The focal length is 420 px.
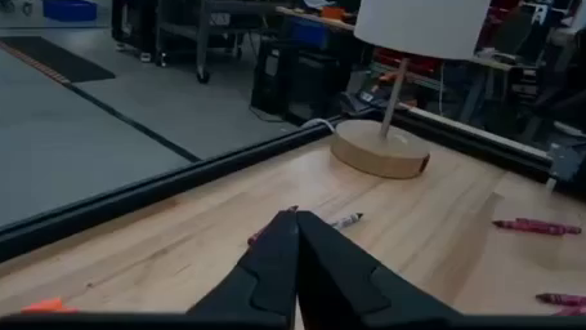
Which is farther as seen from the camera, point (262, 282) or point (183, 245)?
point (183, 245)

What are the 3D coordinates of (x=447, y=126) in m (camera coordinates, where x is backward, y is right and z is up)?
(-0.800, 0.286, 0.071)

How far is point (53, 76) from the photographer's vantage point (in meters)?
3.14

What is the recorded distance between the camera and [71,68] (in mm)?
3358

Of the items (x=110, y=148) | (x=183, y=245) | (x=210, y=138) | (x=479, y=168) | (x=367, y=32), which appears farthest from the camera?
(x=210, y=138)

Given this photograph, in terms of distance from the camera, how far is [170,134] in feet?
8.51

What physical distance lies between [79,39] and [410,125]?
14.579 ft

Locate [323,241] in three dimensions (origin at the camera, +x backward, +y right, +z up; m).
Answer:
(-0.087, 0.006, -0.016)

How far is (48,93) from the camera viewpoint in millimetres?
2810

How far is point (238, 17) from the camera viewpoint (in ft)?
13.54

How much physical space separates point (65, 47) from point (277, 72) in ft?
7.48

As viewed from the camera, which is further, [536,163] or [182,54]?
[182,54]

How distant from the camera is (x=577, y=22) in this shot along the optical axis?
237.3cm

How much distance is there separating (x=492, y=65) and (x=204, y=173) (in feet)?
8.44

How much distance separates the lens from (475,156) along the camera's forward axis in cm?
73.5

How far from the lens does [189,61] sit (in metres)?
4.24

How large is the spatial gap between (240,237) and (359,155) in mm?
251

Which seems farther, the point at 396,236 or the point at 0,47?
the point at 0,47

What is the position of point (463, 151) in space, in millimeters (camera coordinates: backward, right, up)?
(-746, 293, 24)

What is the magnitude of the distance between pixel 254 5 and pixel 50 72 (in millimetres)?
1856

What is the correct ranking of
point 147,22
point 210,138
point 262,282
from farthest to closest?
point 147,22 → point 210,138 → point 262,282

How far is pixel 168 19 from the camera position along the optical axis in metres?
3.81

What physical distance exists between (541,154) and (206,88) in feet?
10.22
